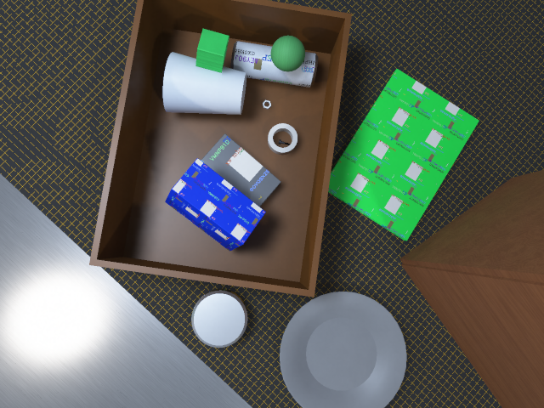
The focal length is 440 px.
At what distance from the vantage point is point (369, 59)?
0.742 m

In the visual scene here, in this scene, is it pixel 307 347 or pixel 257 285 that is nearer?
pixel 257 285

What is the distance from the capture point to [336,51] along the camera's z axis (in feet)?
2.196

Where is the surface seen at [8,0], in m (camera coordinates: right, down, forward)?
(-0.436, -0.337, 0.726)

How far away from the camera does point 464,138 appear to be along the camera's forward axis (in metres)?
0.726

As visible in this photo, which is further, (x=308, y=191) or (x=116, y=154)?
(x=308, y=191)

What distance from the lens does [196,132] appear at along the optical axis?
71.6 cm

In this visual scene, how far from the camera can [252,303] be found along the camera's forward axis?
0.698 metres

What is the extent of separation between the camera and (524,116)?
74.4cm

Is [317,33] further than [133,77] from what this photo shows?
Yes

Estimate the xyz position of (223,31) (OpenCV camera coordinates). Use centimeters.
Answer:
(-8.0, -28.0, 71.4)

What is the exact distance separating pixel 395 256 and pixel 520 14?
47.5 cm

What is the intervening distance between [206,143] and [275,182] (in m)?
0.133

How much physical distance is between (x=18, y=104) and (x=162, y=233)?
31.7cm

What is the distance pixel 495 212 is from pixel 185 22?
0.548 meters

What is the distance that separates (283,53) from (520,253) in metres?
0.403

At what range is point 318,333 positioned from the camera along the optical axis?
0.694 meters

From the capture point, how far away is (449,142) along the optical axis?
2.375 ft

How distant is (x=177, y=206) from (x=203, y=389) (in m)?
0.845

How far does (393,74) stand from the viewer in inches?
28.80

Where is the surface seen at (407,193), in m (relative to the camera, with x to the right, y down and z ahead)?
(0.221, -0.017, 0.713)
